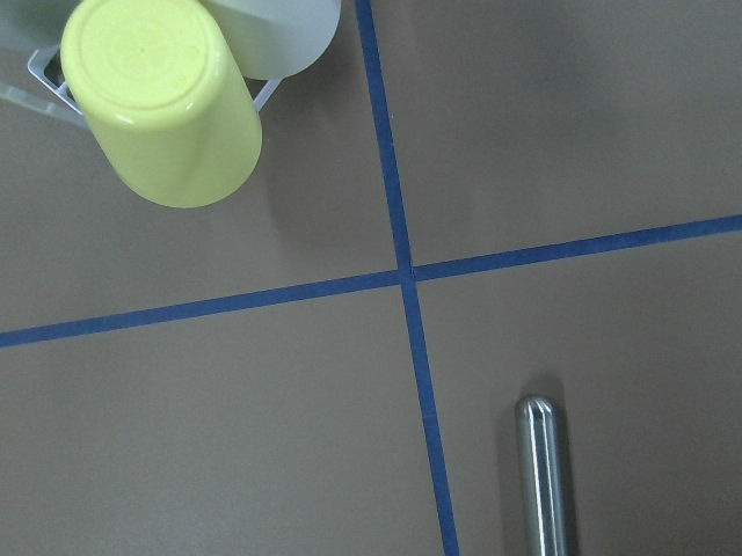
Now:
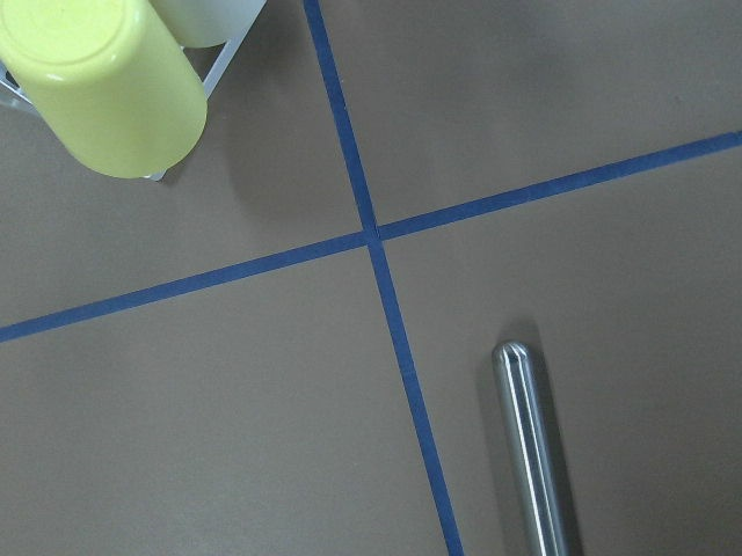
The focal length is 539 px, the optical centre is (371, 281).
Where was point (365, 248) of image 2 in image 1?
[398, 287]
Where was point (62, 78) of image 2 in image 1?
[132, 120]
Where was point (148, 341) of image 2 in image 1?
[169, 358]
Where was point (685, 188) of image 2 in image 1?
[723, 260]
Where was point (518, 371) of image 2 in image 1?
[541, 428]
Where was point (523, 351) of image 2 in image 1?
[548, 408]
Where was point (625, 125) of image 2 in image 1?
[671, 191]
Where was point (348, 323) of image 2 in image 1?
[373, 360]
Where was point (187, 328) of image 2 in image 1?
[209, 349]
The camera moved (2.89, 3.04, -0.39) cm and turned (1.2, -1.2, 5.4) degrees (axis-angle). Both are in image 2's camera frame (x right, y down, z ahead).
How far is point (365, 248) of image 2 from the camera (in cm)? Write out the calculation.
In image 1: (398, 287)
Lens distortion: small
Without the rotation = (398, 287) rotated by (-1.2, 1.2, -5.4) degrees = (410, 295)
Disparity in y = 295 − 248 = 47 px
Pixels from centre = 295 − 281 = 14 px
Depth = (focal length × move down − pixels from centre × move ahead) / disparity = (539 × 3.04 − 14 × (-0.39)) / 47 = (1638.56 − (-5.46)) / 47 = 1644.02 / 47 = 35.0 cm
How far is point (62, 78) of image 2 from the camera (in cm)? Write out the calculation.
In image 1: (132, 120)
Lens distortion: small
Without the rotation = (132, 120) rotated by (-1.2, 1.2, -5.4) degrees = (133, 156)
Disparity in y = 156 − 78 = 78 px
Pixels from centre = 156 − 281 = -125 px
Depth = (focal length × move down − pixels from centre × move ahead) / disparity = (539 × 3.04 − (-125) × (-0.39)) / 78 = (1638.56 − 48.75) / 78 = 1589.81 / 78 = 20.4 cm
